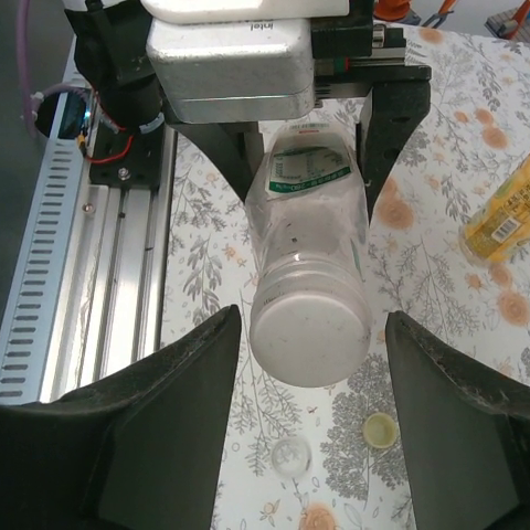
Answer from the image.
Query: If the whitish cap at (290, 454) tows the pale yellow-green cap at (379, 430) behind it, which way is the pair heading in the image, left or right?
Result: Left
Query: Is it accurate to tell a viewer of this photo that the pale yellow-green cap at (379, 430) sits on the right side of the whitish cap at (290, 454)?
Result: Yes
